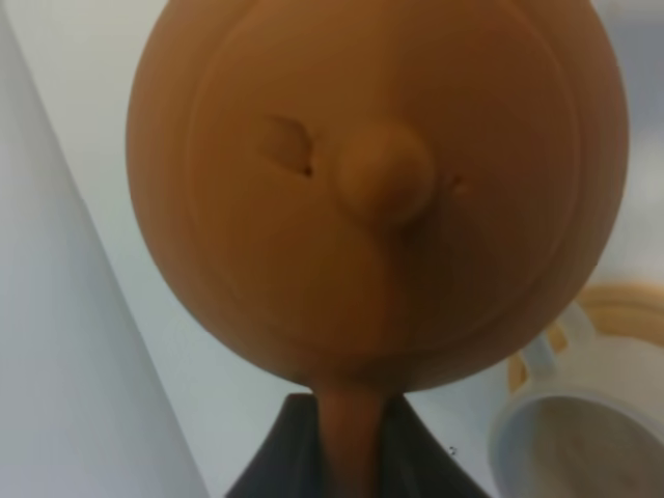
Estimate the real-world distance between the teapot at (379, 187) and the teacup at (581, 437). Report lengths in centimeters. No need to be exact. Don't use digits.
seventeen centimetres
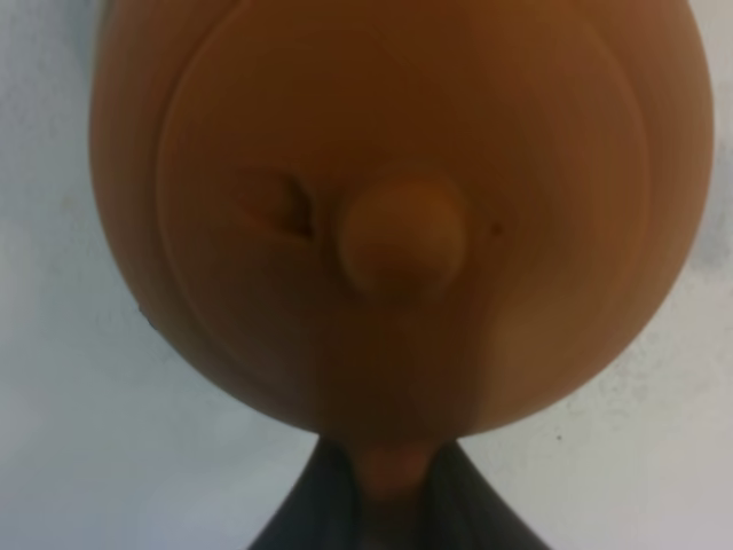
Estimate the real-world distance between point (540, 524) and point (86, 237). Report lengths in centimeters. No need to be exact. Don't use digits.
fourteen centimetres
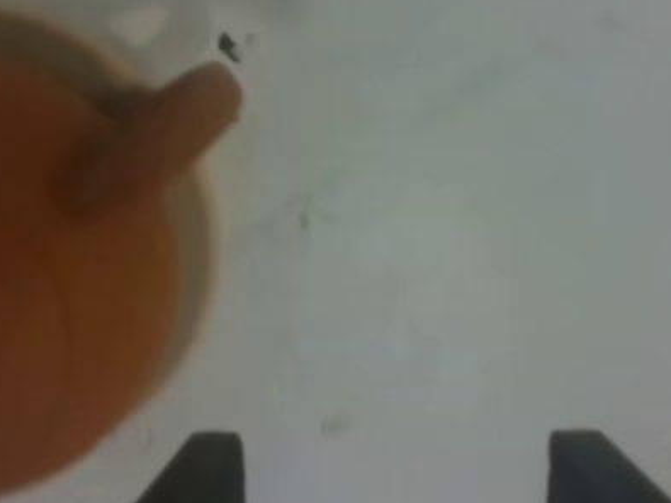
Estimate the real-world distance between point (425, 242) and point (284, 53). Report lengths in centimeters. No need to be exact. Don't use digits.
six centimetres
